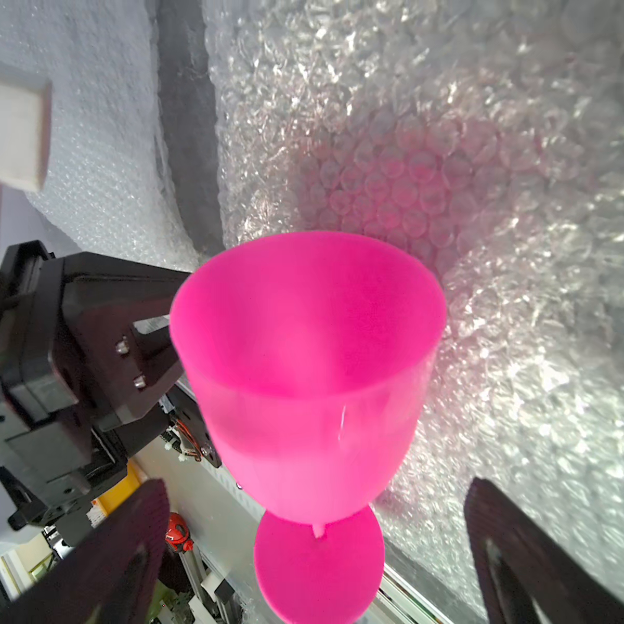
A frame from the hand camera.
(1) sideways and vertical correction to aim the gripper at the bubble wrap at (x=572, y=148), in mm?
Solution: 65 millimetres to the right, 81 millimetres up
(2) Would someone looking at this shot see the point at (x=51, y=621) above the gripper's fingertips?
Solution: no
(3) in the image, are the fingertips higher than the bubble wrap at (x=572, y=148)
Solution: no
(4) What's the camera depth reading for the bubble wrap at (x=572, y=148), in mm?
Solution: 89 millimetres
